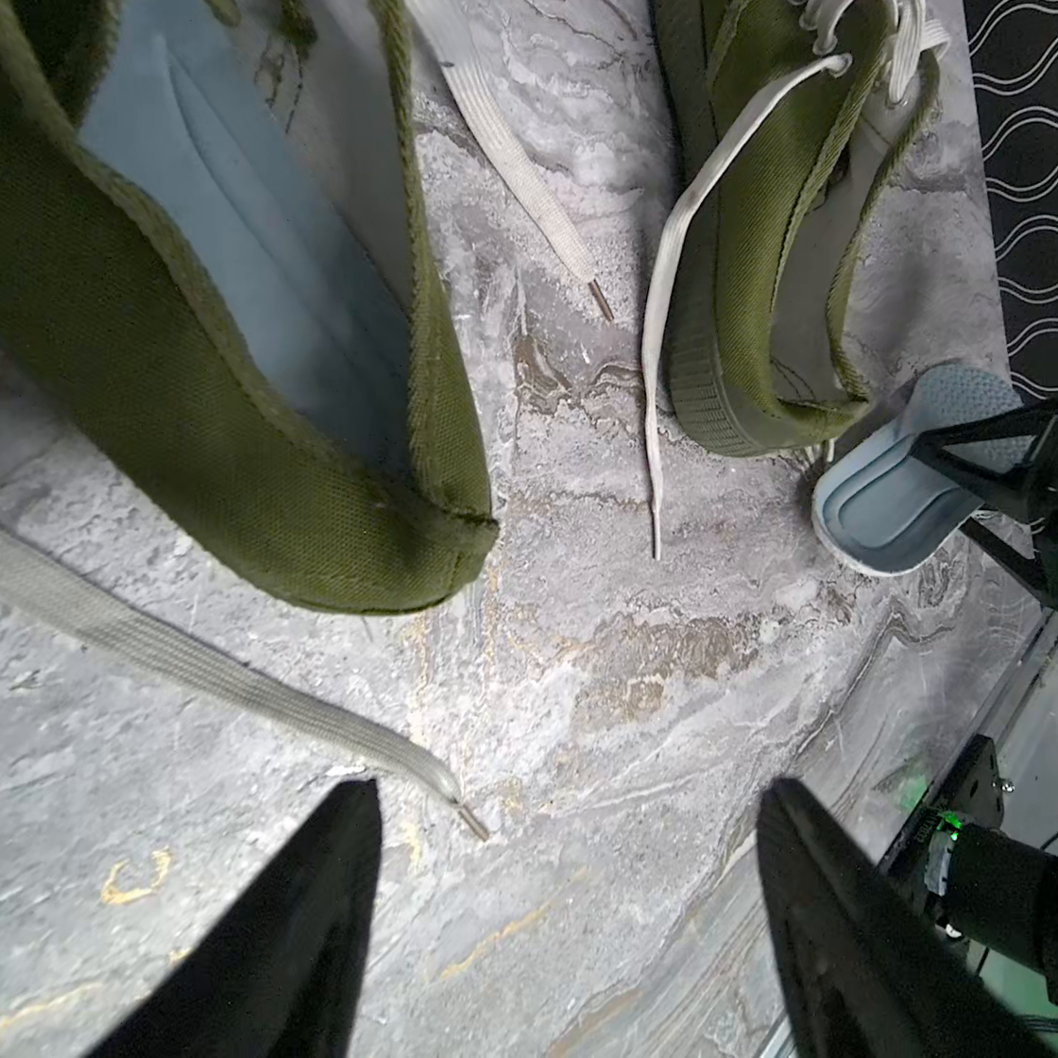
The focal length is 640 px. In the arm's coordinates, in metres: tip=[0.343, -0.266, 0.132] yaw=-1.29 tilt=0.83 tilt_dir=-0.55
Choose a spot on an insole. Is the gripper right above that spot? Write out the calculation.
Insole: pixel (888, 503)
Spot straight below the gripper: (320, 664)
Error right in the picture ≈ 0.290 m
Error up in the picture ≈ 0.043 m
Picture right, in the arm's axes = (cos(yaw), sin(yaw)) = (cos(-1.29), sin(-1.29)) = (0.277, -0.961)
Picture up, in the arm's axes = (-sin(yaw), cos(yaw)) = (0.961, 0.277)
Move = error right * picture right + error up * picture up = 0.290 * (0.277, -0.961) + 0.043 * (0.961, 0.277) = (0.122, -0.267) m
Goal = tip + move = (0.343, -0.266) + (0.122, -0.267) = (0.465, -0.533) m
Length of the move = sqrt(0.122^2 + (-0.267)^2) = 0.294 m
Lined up (within 0.02 m)? 0.294 >= 0.02, so no
